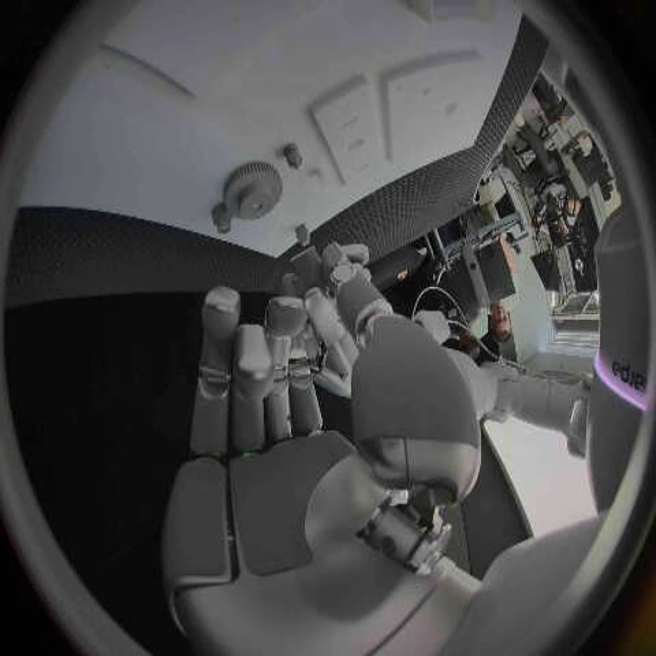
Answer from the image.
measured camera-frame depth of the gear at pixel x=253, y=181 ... 14.1 centimetres
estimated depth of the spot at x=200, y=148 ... 9.6 centimetres
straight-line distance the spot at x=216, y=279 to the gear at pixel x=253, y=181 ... 21.2 centimetres
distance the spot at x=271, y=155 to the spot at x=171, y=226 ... 12.1 centimetres
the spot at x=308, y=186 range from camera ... 19.9 centimetres
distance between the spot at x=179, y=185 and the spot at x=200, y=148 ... 3.6 centimetres
